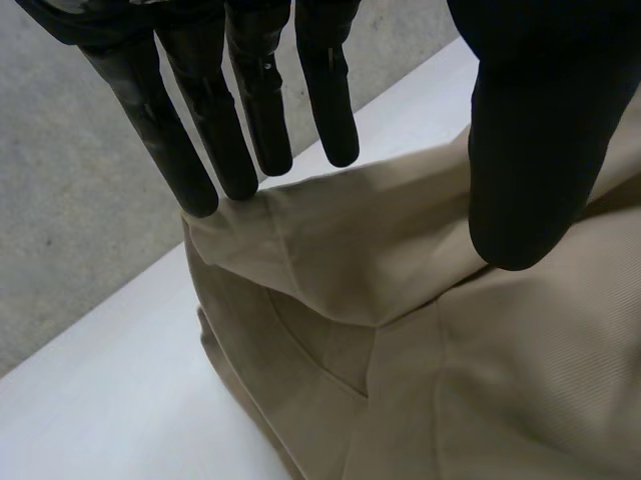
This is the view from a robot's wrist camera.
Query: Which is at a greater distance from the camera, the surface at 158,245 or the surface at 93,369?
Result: the surface at 158,245
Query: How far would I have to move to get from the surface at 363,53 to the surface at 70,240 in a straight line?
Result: 55.0 cm
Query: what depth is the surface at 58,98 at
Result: 47.0 cm
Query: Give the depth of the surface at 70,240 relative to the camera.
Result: 49.8 cm
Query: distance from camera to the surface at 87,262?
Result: 51.1 cm
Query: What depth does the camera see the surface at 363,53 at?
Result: 69.1 cm
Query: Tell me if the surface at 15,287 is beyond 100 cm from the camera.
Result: no
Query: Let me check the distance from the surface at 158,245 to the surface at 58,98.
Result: 21.6 cm
